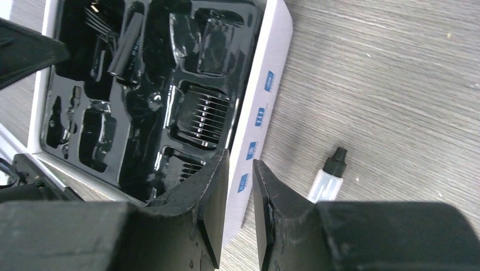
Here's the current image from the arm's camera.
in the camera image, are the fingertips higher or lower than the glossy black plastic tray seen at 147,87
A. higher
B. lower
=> B
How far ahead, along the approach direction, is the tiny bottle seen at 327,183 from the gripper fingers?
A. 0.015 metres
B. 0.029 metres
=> A
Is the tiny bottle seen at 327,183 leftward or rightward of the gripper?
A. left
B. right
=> B
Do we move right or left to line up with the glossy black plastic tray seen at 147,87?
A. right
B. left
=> B
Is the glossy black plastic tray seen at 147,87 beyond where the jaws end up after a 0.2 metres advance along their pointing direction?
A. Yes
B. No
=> B
